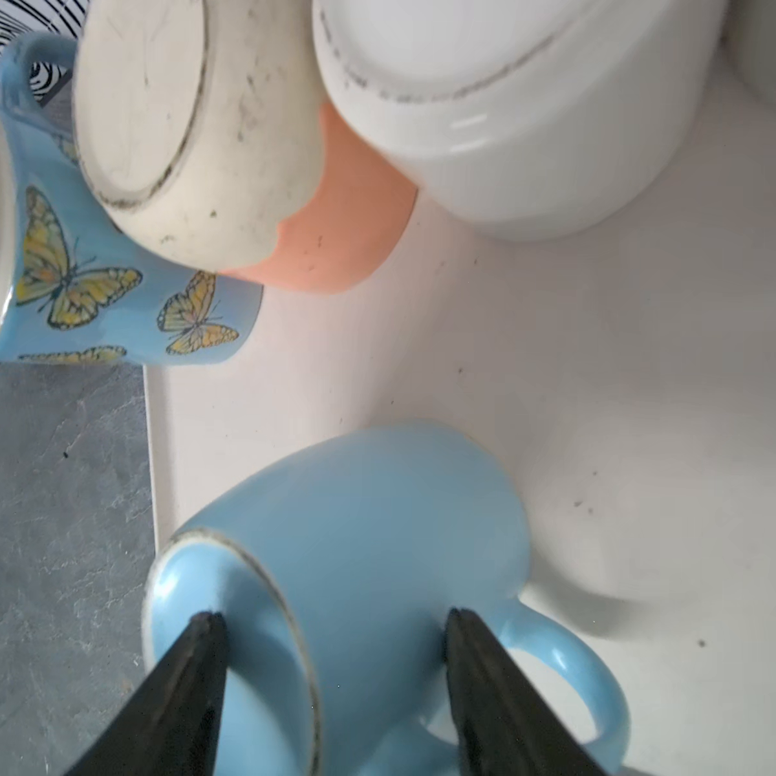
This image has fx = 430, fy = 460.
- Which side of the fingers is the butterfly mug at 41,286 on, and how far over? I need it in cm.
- left 9.4 cm
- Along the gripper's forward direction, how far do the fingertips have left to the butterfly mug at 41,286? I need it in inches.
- 3.1 in
